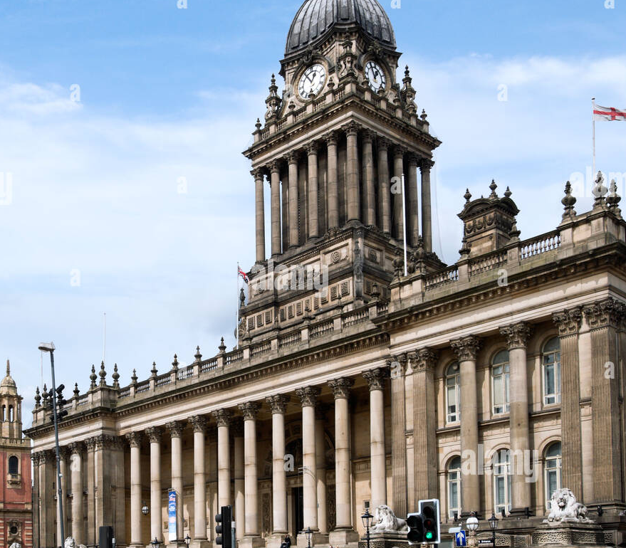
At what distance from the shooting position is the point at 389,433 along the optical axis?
62.2 metres

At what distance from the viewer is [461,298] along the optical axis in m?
53.4

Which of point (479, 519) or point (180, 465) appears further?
point (180, 465)

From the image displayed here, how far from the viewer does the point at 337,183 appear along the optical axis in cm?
7989

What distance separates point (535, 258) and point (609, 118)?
7776 mm

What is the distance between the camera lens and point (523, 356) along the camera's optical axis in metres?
50.6

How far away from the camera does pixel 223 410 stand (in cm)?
7143

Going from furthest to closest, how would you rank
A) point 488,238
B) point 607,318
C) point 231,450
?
point 231,450, point 488,238, point 607,318

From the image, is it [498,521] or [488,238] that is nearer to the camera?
[498,521]

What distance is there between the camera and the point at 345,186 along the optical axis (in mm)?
79076

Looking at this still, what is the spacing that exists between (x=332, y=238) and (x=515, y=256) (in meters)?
26.4

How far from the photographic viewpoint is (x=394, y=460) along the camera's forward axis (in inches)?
2204

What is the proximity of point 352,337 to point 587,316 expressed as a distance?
17023 mm

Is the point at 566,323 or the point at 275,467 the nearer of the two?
the point at 566,323

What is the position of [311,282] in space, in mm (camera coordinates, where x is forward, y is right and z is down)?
(77486, -113, 634)

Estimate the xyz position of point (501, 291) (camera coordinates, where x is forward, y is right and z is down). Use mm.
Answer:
(51643, 9600, 896)

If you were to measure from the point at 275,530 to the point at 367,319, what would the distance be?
1538 cm

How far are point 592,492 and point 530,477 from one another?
4438 millimetres

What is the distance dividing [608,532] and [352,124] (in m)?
43.0

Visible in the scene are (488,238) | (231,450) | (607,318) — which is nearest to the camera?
(607,318)

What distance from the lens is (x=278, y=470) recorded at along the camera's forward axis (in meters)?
66.2

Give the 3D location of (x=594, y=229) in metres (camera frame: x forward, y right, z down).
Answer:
(48.27, 13.32, -2.10)

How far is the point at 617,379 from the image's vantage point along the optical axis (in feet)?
154
